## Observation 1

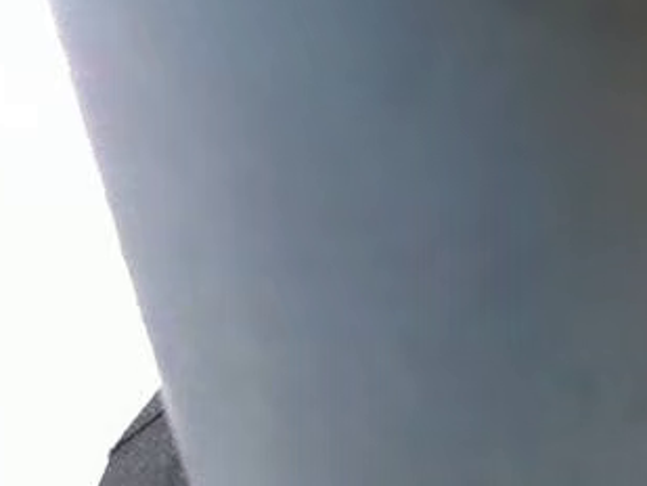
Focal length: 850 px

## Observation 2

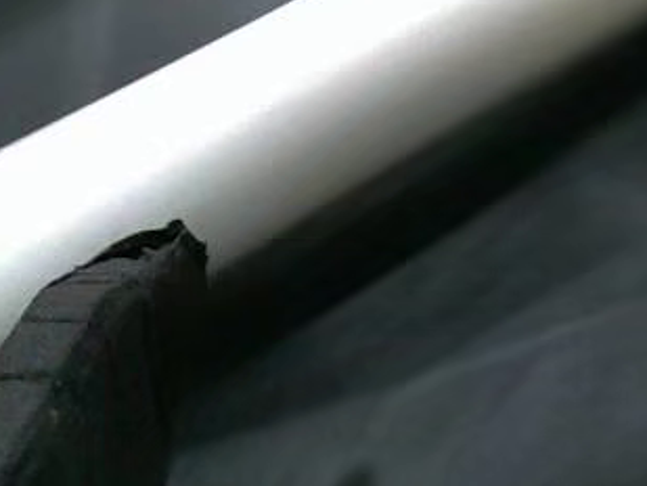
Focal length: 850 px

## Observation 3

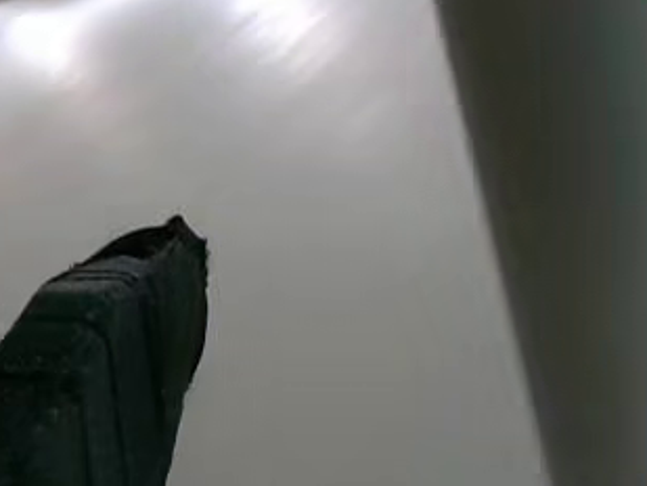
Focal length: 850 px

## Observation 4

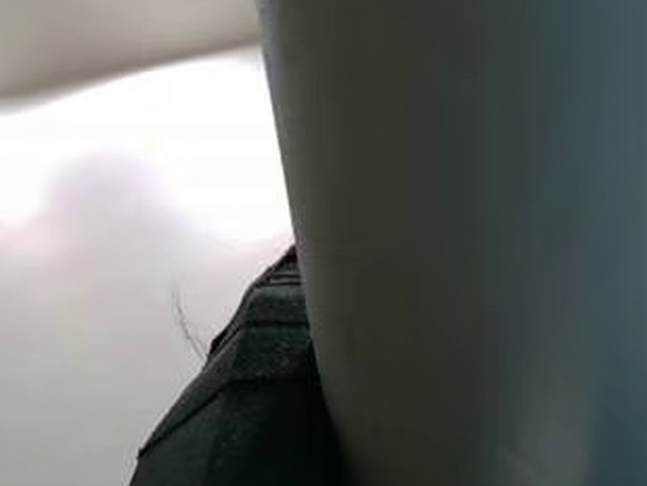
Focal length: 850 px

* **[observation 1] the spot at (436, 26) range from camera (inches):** 1.6
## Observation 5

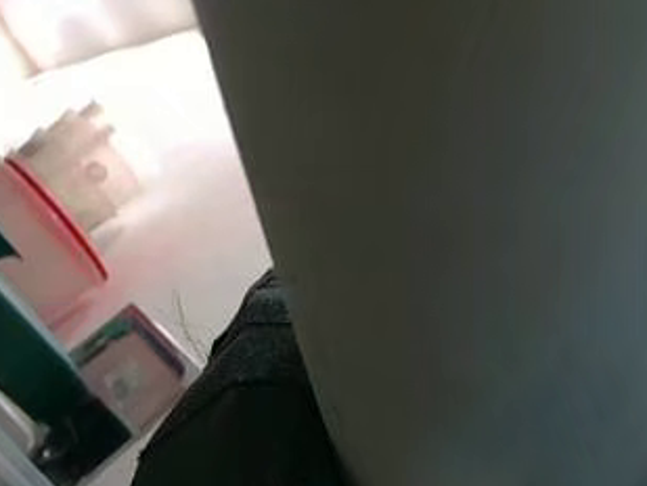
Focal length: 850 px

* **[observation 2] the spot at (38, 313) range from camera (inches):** 3.2
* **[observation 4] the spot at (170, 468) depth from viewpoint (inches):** 2.6
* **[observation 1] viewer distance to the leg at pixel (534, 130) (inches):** 1.6
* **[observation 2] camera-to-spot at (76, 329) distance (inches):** 3.0
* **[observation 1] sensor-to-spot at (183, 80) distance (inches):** 1.8
